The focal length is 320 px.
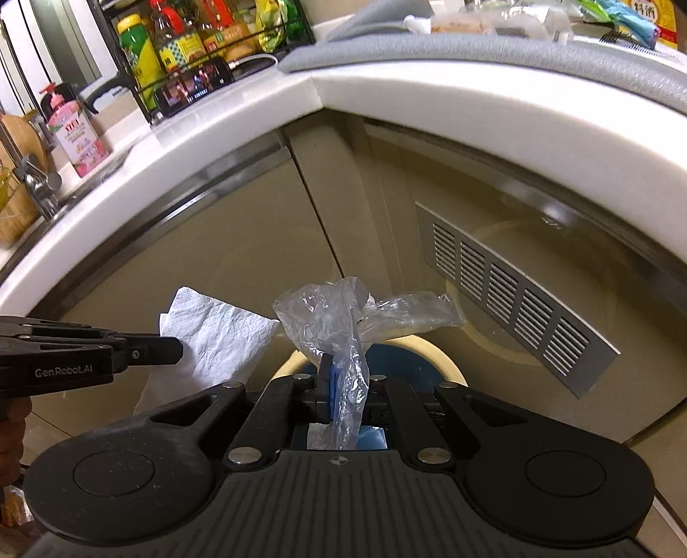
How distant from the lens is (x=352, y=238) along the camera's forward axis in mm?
415

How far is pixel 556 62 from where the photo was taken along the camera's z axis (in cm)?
13.5

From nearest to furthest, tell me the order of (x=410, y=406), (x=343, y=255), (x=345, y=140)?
(x=410, y=406)
(x=345, y=140)
(x=343, y=255)

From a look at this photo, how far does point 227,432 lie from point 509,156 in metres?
0.178

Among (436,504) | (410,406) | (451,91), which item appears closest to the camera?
(436,504)

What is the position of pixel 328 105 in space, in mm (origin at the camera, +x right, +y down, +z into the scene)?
(-14, -178, 282)

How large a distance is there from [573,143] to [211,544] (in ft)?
0.578

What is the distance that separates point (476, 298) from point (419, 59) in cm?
22.5

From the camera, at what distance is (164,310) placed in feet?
1.063

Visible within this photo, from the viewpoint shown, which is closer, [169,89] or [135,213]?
[135,213]

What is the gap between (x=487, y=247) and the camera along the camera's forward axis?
236 mm

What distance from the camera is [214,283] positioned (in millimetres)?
343

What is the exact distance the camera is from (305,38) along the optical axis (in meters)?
0.573

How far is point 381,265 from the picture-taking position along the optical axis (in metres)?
0.466

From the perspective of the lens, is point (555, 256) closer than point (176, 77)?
Yes

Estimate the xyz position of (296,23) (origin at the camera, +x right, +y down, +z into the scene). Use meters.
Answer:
(-0.104, -0.589, 0.539)

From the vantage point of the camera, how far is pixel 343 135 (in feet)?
1.070

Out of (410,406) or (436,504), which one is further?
(410,406)

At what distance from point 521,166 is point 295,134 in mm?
226

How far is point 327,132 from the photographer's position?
317 millimetres

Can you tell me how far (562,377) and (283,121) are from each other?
1.134ft

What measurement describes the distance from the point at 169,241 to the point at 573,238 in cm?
33.6

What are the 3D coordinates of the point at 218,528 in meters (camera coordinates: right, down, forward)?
(-0.019, 0.037, 0.036)
